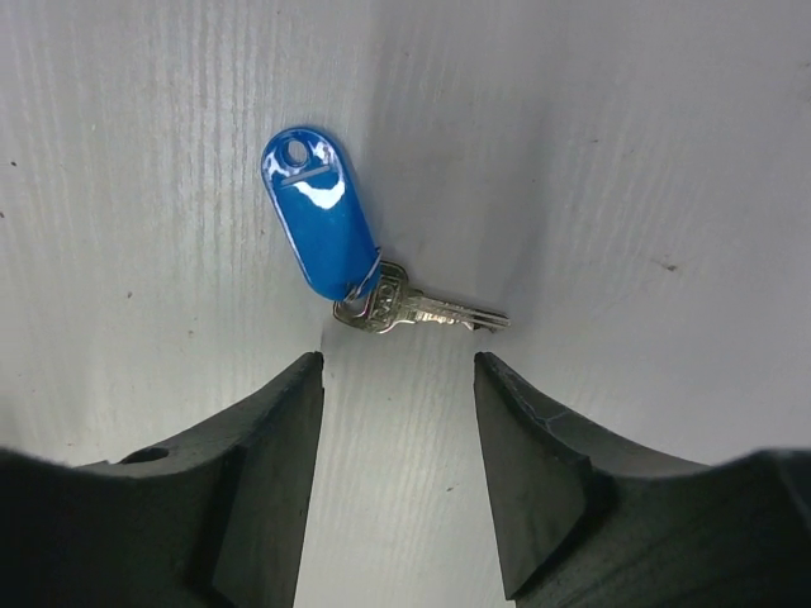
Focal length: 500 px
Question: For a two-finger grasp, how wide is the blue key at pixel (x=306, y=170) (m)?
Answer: Best guess: 0.02 metres.

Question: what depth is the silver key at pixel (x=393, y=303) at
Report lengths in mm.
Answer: The depth is 144 millimetres.

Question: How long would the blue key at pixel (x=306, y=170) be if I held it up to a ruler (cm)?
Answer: 5 centimetres.

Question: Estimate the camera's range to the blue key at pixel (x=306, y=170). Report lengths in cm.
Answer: Approximately 12 centimetres.

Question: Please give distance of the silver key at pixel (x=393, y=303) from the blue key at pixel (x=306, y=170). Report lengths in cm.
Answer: Roughly 4 centimetres in a straight line.

